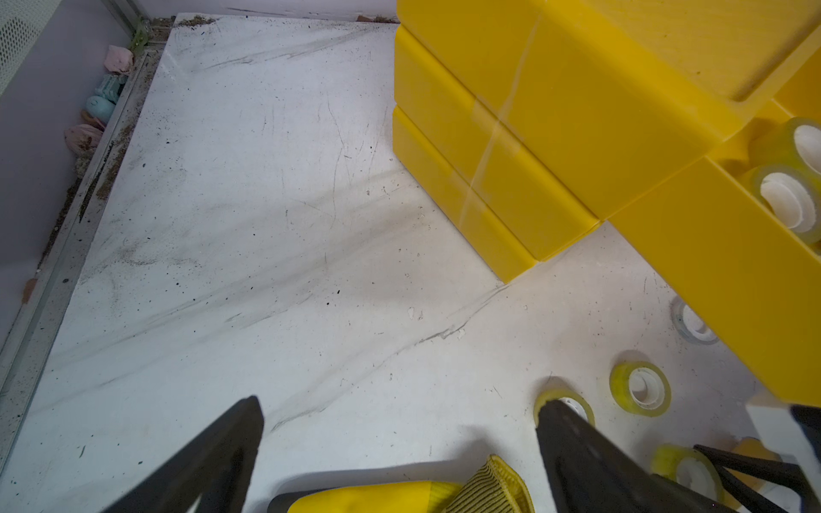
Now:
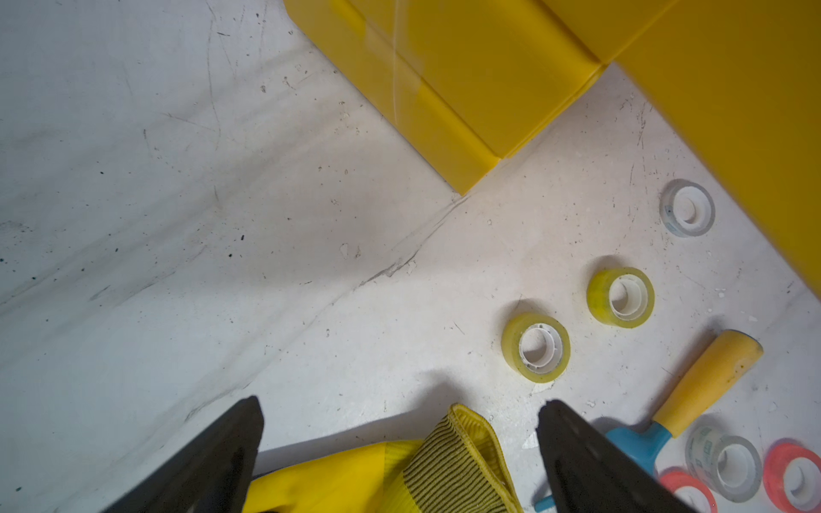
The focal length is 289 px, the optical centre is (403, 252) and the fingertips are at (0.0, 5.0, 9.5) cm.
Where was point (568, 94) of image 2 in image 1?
[582, 231]
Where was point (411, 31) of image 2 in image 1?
[485, 181]
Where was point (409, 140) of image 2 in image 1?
[467, 238]
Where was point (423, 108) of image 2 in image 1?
[484, 221]
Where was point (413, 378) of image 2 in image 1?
[456, 430]
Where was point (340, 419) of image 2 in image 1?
[392, 455]
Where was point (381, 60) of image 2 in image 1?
[459, 190]
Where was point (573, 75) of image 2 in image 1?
[584, 222]
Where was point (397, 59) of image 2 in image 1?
[472, 192]
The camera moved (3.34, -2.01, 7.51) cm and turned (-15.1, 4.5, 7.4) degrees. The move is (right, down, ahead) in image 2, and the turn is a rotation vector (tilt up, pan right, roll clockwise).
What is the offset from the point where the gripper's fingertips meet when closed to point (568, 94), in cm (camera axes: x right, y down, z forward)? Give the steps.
In image 1: (582, 231)
Lens distortion: small, but non-square pixels can throw off triangulation
Depth by eye ≈ 10.6 cm
Right of the camera ≈ 6.1 cm
Down from the camera ≈ -5.5 cm
From the fingertips = (right, down, depth) - fingertips = (6.1, -5.5, 10.6) - (0.0, 5.0, 9.5) = (6.1, -10.5, 1.1) cm
Would the fingertips close on that exact spot? no
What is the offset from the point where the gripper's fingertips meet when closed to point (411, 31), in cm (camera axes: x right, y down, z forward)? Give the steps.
In image 1: (485, 181)
Lens distortion: small, but non-square pixels can throw off triangulation
Depth by eye ≈ 14.3 cm
Right of the camera ≈ 0.4 cm
Down from the camera ≈ -10.2 cm
From the fingertips = (right, down, depth) - fingertips = (0.4, -10.2, 14.3) - (0.0, 5.0, 9.5) = (0.4, -15.2, 4.8) cm
Would the fingertips close on that exact spot? no
